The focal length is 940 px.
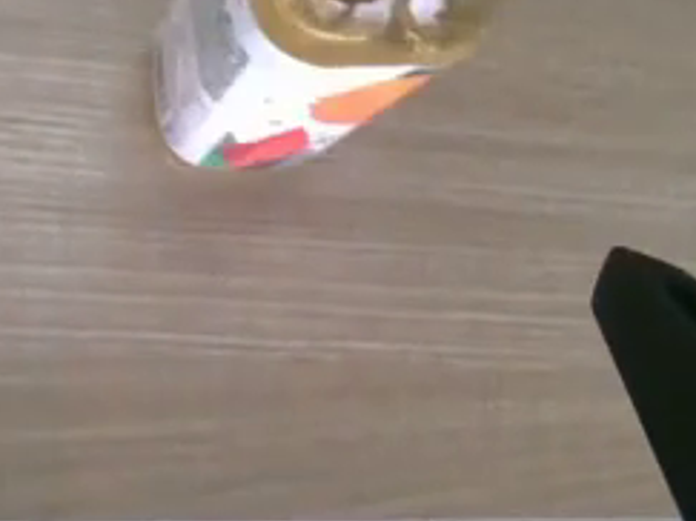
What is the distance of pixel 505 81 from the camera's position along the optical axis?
372mm

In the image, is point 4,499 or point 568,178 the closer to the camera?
point 4,499

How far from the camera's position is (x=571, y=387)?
36.8 centimetres

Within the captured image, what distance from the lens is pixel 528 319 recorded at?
36.4cm

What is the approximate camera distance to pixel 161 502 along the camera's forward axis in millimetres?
300

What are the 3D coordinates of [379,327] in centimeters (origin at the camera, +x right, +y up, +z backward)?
(1.0, -2.4, -33.8)

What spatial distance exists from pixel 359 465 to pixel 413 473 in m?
0.021

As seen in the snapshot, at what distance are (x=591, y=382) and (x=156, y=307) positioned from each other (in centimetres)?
16.9

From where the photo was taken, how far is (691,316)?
115mm

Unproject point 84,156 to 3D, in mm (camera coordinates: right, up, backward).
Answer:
(-87, 35, -301)

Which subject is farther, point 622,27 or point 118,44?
point 622,27

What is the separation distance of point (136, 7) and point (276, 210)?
8.4 centimetres

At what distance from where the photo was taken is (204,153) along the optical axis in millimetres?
292

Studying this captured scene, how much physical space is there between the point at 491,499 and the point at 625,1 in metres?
0.199

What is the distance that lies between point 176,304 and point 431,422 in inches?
4.01

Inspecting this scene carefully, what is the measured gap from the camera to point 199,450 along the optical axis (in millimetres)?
306

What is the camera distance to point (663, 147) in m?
0.397

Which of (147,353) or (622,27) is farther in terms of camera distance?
(622,27)

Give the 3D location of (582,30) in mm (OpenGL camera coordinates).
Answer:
(86, 87, -388)

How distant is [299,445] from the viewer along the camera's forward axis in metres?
0.321

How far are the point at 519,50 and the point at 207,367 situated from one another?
0.170 meters
